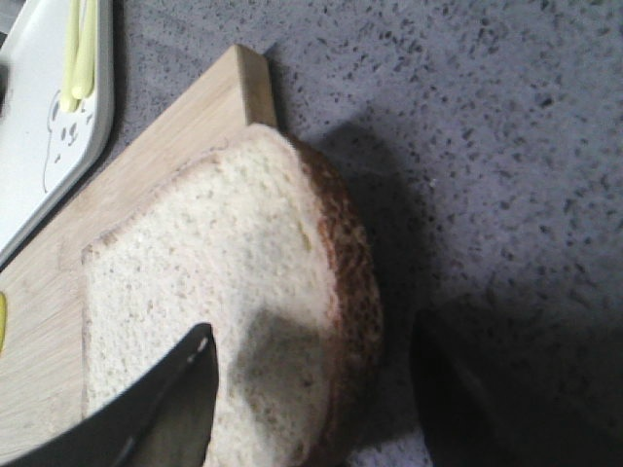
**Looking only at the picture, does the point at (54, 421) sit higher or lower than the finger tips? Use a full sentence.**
In the picture, the point at (54, 421) appears lower than the finger tips.

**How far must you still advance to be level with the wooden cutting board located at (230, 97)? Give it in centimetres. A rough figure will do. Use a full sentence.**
The axial distance from the jaws to the wooden cutting board located at (230, 97) is 10 centimetres.

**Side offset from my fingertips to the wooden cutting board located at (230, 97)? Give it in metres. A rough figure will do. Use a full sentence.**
Taken left-right from the claw, the wooden cutting board located at (230, 97) is located 0.03 metres to the left.

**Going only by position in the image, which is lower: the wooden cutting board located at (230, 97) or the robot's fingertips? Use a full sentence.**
The robot's fingertips are lower in the image.

